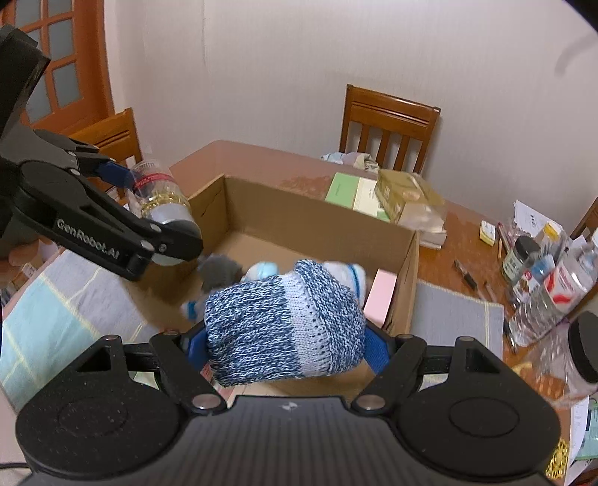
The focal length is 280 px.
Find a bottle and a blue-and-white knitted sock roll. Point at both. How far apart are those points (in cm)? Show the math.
Bottle: pixel (161, 194), depth ≈ 17.8 cm
Blue-and-white knitted sock roll: pixel (284, 325), depth ≈ 11.1 cm
Difference across the image ≈ 11.3 cm
Depth difference = 17.8 − 11.1 = 6.7 cm
Straight-line distance = √(difference across the image² + depth difference²) = √(11.3² + 6.7²) = 13.1 cm
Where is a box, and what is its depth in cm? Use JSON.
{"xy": [299, 221], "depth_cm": 39.0}
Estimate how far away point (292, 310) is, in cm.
11.3
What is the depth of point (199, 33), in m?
1.028
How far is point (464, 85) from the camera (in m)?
0.764
